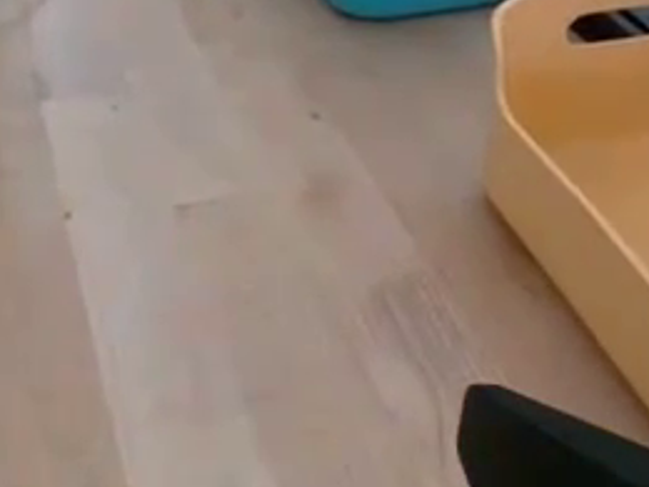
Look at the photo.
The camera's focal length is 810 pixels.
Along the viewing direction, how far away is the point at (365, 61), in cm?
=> About 44.6 cm
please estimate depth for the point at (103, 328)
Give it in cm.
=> About 29.3 cm
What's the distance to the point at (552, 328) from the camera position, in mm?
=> About 325 mm
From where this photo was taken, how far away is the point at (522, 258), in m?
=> About 0.350 m
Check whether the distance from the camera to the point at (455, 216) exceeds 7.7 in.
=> Yes
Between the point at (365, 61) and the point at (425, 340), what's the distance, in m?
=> About 0.190 m
